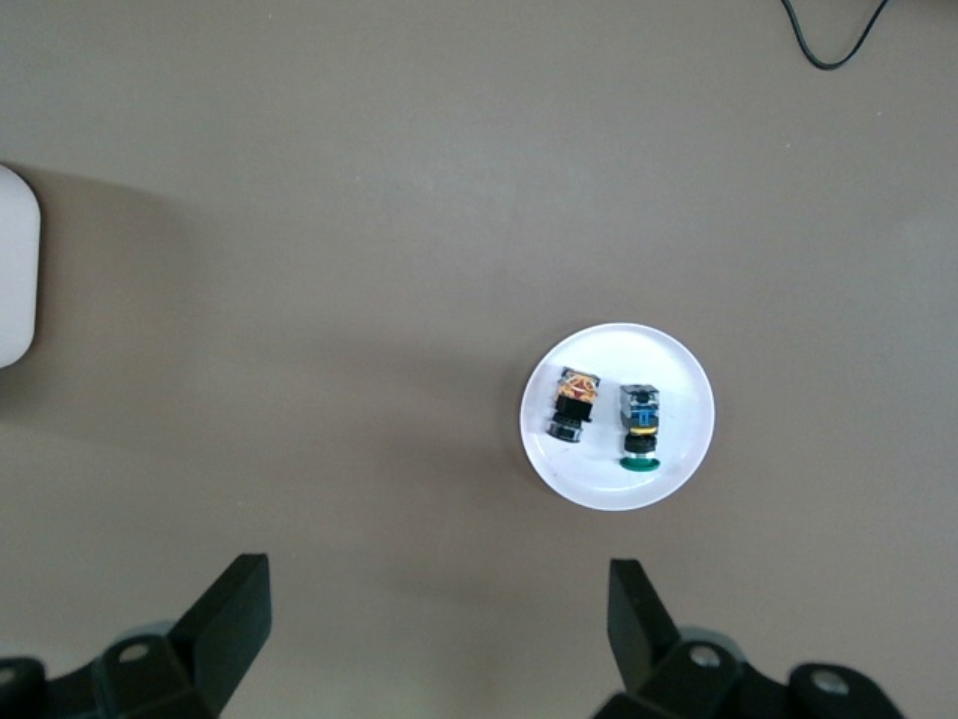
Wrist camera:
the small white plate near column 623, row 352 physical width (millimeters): 188
